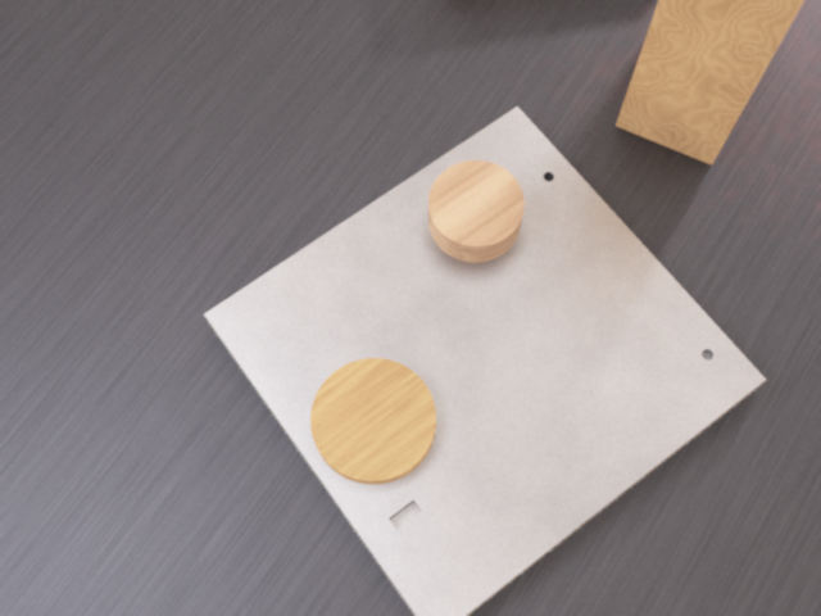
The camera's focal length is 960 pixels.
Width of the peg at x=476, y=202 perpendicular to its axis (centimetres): 3.4
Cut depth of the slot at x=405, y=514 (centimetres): 0.4
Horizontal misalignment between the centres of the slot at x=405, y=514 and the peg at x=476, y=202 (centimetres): 11.1
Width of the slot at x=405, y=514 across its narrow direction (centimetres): 0.4
